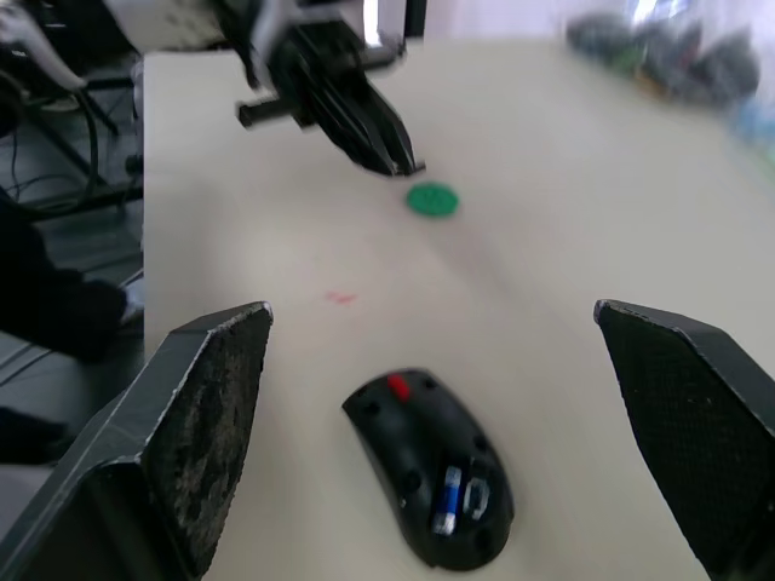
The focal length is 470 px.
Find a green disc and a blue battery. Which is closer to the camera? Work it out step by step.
Green disc: pixel (426, 199), depth ≈ 41.6 cm
Blue battery: pixel (445, 519), depth ≈ 21.3 cm
Compare the depths: 21.3 < 41.6
Answer: blue battery
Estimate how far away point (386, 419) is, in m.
0.244
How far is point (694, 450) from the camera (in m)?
0.070
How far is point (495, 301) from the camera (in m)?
0.335
